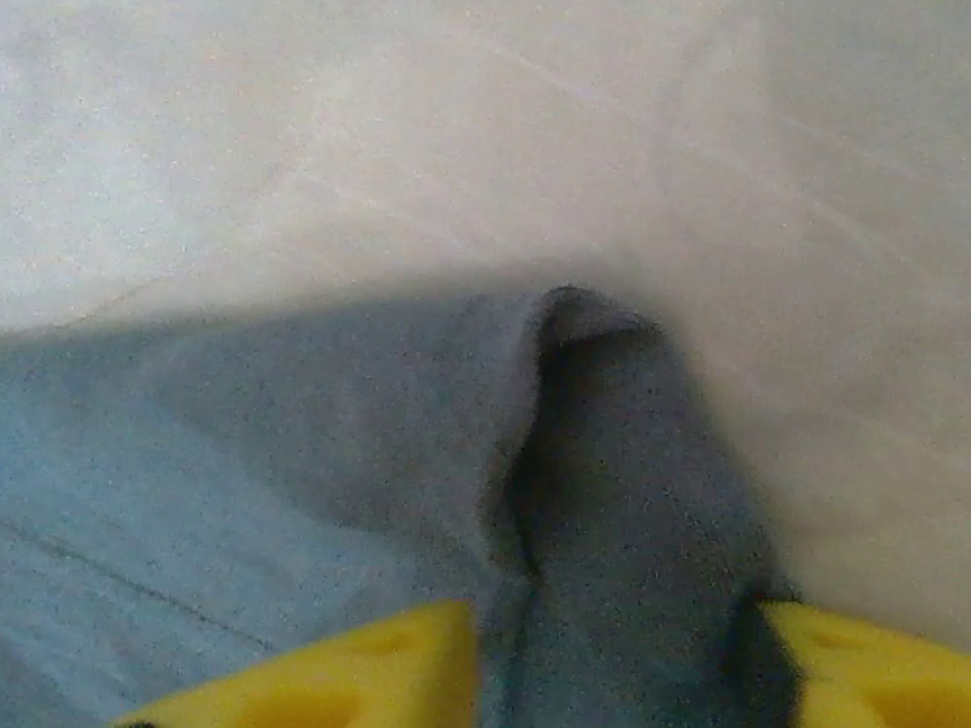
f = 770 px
Prompt: Question for the scene: gripper goes 3 centimeters ahead in its facing direction — is the cloth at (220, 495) still beyond it? Write 1 for yes and 0 for no.
Response: 0

Prompt: Report the cloth's offset above or below the gripper's aim line in the tool frame. Answer in a sentence.
Response: The TCP, moving up or down in the tool frame to center on the cloth, needs to go 0.7 centimeters up.

Prompt: Does the end effector need a leftward or rightward shift to align with the cloth? Answer in a sentence.
Response: With the gripper as reference, the cloth sits to the left.

